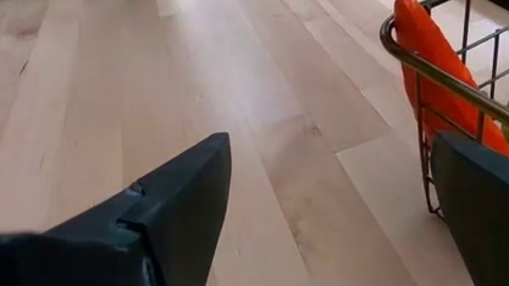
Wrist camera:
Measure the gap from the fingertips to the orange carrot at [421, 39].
About 2.7 in
